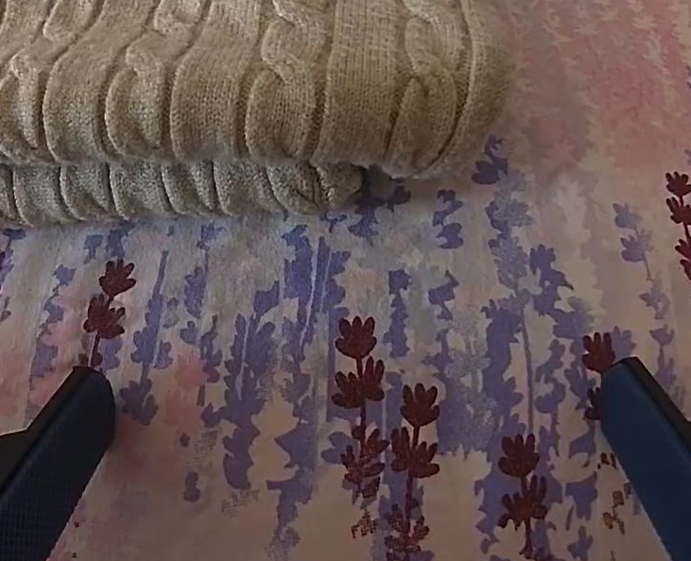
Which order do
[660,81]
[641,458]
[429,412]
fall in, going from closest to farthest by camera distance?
1. [641,458]
2. [429,412]
3. [660,81]

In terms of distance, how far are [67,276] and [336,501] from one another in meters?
0.079

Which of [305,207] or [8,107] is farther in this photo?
[305,207]

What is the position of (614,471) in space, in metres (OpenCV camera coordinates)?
(0.055, 0.041, 0.107)

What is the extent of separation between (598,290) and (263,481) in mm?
83

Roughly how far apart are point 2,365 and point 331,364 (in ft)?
0.251

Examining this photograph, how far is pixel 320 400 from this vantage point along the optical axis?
0.380 feet

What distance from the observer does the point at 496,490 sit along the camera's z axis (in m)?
0.106

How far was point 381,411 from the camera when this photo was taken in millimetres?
114

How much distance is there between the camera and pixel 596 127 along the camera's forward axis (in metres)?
0.140

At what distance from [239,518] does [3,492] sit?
4.7 cm

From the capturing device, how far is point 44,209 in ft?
0.408

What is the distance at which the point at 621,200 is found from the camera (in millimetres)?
132

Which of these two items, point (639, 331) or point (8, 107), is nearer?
point (8, 107)

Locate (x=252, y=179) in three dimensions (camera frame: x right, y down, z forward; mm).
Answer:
(-19, -21, 120)

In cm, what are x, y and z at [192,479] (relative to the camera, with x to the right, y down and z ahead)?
(-3.0, 4.0, 10.8)

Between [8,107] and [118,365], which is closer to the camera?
[8,107]

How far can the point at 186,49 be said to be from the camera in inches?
4.08

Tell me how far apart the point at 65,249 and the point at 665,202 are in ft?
0.492

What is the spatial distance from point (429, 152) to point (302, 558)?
0.081 meters

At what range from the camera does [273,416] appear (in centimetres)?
11.5

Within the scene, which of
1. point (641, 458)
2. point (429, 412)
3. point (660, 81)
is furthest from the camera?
point (660, 81)

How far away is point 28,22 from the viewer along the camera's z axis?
11.6 cm
